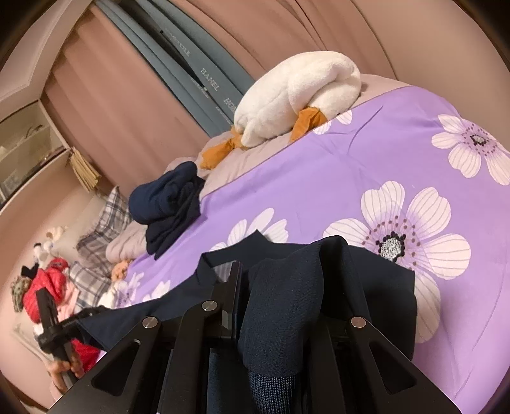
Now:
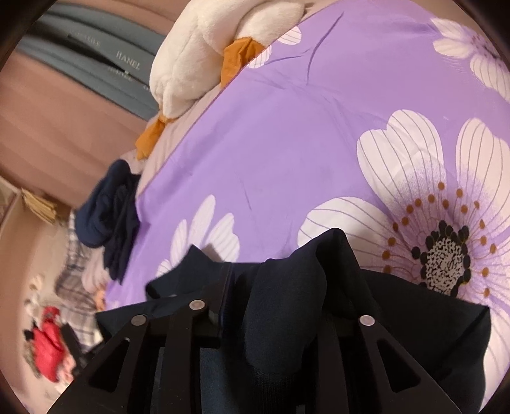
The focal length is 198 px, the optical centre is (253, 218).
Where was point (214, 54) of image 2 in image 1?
[291, 112]
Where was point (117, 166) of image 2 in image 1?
[189, 166]
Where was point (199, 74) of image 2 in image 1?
[276, 123]
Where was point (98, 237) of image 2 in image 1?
[156, 214]
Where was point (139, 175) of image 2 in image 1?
[203, 179]
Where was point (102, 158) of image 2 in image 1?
[160, 154]
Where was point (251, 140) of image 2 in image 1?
[306, 181]
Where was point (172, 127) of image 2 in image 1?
[246, 153]
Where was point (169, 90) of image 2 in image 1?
[251, 126]
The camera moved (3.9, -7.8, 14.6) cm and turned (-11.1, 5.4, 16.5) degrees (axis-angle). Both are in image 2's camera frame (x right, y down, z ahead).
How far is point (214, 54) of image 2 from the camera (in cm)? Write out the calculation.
Same point in image 1: (291, 112)
Lens distortion: too large to triangulate
Estimated depth ~ 28.7 cm
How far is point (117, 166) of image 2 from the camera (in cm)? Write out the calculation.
Same point in image 1: (189, 166)
Lens distortion: too large to triangulate
Estimated depth ~ 45.9 cm
